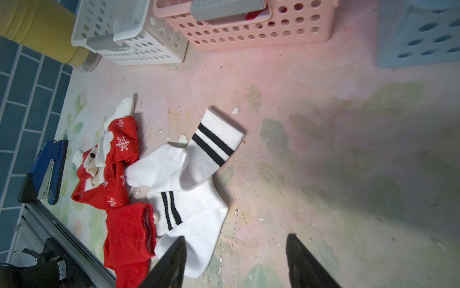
Question: If a hand at the photo's centre retreats from the blue basket @ (x=419, y=25), does it go left or right?
Answer: Left

Question: When the blue basket @ (x=419, y=25) is dragged toward the photo's centre, which side of it trails, left or right?
Answer: Right

Question: Is the white sock @ (x=197, y=209) inside a full-height crop that spans from the image's left edge to the gripper?
Answer: Yes

